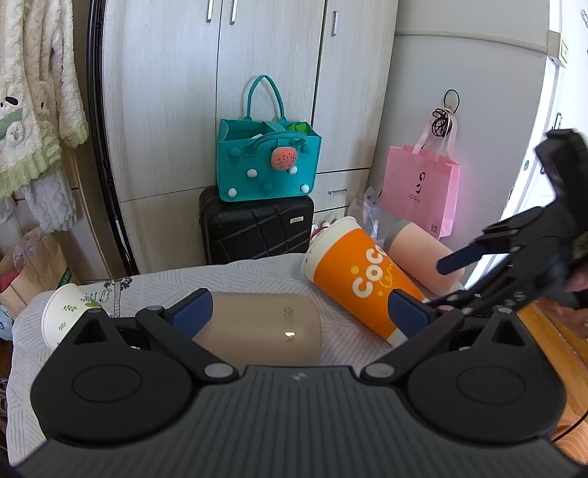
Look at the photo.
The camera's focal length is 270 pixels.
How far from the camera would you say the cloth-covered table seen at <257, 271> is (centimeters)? The distance between the lens and the cloth-covered table seen at <257, 271> is 33.6 cm.
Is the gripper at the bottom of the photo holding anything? No, nothing is held between its fingers
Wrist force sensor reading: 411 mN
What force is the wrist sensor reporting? The wrist sensor is reporting a force of 411 mN.
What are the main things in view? Cups, a beige cylinder, bags, a black case, cabinets, hanging clothes and a robot gripper
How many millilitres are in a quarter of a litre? 250 millilitres
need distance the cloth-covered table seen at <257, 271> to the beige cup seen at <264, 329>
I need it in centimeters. In the real scene, the cloth-covered table seen at <257, 271> and the beige cup seen at <264, 329> are separated by 15.2 cm, point to point.
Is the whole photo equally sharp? No, most of it is clear, but the black device at the right edge is blurry.
